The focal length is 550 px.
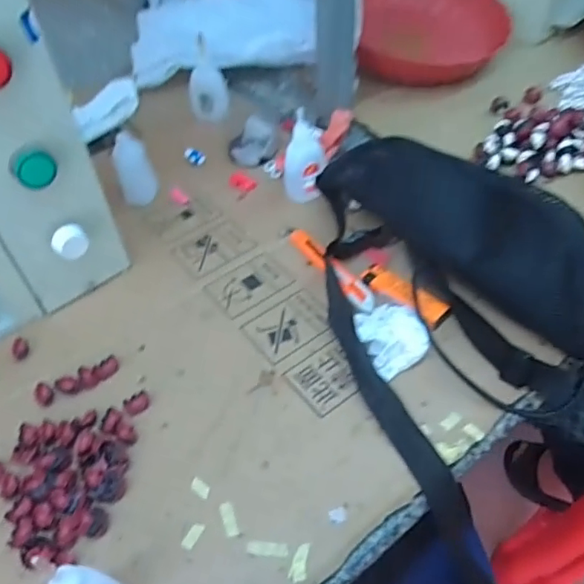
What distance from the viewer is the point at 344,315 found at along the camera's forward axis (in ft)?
1.488

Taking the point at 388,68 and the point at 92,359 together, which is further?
the point at 388,68

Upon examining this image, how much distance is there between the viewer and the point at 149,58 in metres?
0.716

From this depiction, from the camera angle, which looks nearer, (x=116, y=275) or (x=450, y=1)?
(x=116, y=275)

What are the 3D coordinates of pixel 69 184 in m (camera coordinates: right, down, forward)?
(-0.170, -0.082, 0.421)

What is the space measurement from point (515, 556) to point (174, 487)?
0.810m

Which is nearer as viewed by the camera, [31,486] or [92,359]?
[31,486]

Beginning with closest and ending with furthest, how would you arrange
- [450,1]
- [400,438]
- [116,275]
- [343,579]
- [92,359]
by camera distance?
[343,579], [400,438], [92,359], [116,275], [450,1]

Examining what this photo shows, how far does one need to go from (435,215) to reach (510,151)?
0.168m

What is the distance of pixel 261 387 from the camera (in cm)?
43.3

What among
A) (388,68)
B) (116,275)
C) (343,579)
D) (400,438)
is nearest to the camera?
(343,579)

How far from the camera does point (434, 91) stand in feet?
2.284

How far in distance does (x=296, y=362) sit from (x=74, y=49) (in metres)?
0.655

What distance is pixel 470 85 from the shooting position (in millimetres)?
694

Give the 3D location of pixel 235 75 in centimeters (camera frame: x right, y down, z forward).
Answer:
(-7.6, -29.4, 74.8)

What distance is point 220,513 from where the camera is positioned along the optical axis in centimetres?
36.8

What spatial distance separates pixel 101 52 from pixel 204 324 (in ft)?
1.926

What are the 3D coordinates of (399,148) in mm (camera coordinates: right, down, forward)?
(101, -134, 516)

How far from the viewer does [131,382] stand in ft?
1.446

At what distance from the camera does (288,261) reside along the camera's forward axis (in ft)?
1.702

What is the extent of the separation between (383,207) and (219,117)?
25.5 cm

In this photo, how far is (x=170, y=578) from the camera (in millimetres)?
341

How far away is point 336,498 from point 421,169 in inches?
11.44
